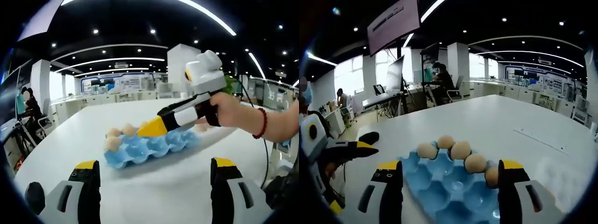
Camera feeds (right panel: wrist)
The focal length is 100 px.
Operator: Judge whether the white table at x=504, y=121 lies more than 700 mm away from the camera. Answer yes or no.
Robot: no
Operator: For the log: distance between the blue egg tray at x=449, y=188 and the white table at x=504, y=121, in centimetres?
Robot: 37.9 cm
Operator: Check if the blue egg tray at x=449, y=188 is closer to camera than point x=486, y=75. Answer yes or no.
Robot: yes
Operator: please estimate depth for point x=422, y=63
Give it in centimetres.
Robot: 156.9 cm
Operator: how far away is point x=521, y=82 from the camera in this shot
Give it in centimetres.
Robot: 429.4 cm
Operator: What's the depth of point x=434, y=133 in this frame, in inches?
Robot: 13.3 in
